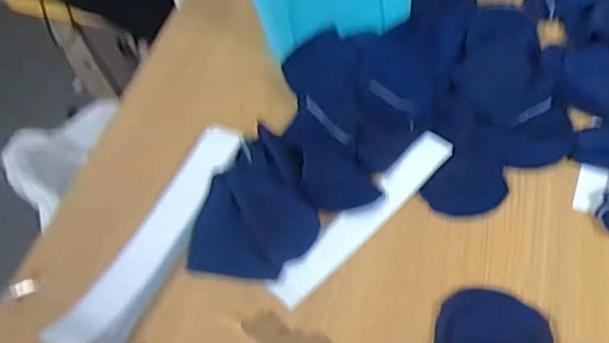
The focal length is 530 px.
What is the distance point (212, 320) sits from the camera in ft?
1.499

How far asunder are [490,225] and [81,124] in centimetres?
97.4

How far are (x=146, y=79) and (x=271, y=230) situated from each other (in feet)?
0.847

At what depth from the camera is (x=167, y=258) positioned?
0.488 metres

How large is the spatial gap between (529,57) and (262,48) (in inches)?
11.85

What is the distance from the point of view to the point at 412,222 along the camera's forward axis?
1.591 ft

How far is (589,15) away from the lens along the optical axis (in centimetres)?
56.8

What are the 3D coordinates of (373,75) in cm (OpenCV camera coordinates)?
(7.2, -9.7, 54.5)

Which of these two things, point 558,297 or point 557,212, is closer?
point 558,297

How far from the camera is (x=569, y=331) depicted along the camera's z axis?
0.402 meters

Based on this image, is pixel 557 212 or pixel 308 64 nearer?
pixel 557 212

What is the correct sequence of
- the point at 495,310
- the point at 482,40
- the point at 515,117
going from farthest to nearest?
the point at 482,40
the point at 515,117
the point at 495,310

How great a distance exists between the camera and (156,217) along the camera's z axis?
0.494 meters

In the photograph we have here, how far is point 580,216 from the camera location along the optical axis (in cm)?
46.0

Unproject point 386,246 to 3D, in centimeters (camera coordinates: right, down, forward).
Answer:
(7.6, 6.9, 47.6)

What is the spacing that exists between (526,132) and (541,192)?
0.208 ft

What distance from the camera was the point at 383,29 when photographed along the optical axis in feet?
1.886

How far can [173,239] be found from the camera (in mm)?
494

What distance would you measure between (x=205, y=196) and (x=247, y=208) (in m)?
0.043

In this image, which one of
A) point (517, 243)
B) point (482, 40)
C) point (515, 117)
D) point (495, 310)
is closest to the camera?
point (495, 310)

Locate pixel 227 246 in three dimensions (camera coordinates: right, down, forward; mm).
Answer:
(-66, 68, 485)

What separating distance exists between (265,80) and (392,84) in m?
0.150

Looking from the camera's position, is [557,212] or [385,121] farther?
[385,121]
